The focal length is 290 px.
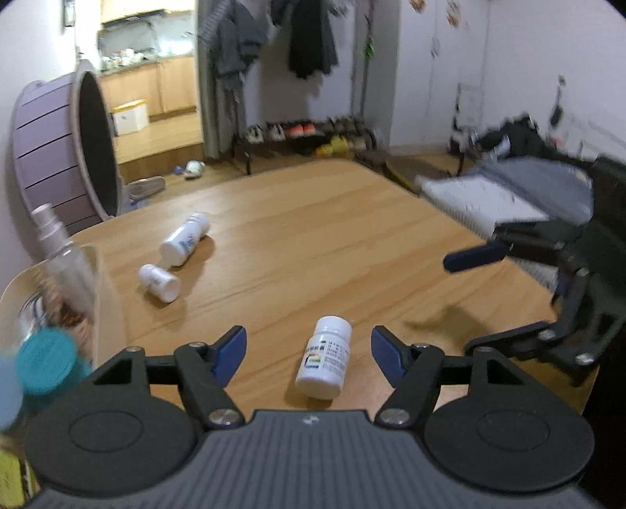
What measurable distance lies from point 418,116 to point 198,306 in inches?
89.99

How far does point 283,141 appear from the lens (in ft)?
6.83

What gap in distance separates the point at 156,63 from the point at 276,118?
1902 millimetres

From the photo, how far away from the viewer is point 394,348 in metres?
0.12

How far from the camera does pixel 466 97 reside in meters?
2.03

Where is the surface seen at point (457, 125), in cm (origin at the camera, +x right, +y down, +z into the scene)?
(133.2, -123.3, 218.4)

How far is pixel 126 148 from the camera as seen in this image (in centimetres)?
195.5

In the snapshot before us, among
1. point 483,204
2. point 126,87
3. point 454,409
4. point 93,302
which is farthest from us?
point 126,87

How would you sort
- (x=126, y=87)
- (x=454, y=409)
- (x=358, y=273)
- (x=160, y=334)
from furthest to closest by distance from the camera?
(x=126, y=87)
(x=358, y=273)
(x=160, y=334)
(x=454, y=409)

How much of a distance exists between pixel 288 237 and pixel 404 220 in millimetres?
164

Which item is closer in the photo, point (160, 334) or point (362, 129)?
point (160, 334)

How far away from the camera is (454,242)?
351mm

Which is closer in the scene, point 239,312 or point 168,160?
point 239,312

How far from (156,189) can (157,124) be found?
5.234ft

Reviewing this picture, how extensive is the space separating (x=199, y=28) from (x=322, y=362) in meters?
2.08

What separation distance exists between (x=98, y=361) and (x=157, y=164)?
208.5 cm

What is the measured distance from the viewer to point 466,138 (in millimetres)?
2222

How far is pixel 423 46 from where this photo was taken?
1.60 m

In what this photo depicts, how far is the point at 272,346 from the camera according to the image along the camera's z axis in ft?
0.76

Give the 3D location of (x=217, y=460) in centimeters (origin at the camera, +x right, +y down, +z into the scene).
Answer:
(-1.7, 3.7, 4.3)

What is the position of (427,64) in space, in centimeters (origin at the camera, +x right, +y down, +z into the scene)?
(88.3, -150.1, 170.2)

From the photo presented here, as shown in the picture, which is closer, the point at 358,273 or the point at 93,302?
the point at 93,302

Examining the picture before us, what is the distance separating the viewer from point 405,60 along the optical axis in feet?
5.34
